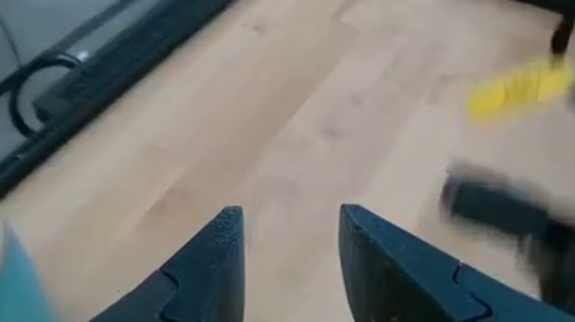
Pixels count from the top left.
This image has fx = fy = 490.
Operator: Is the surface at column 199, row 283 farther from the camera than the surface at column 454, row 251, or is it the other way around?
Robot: The surface at column 454, row 251, I'd say.
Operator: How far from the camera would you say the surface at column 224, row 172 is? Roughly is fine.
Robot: I'd estimate 435 millimetres.
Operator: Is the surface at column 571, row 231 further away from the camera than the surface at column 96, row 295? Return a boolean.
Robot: False
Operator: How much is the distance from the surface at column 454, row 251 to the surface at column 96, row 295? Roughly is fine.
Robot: ~279 millimetres
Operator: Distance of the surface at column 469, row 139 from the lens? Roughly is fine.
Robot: Approximately 475 millimetres.
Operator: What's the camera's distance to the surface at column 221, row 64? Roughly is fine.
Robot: Close to 529 millimetres.
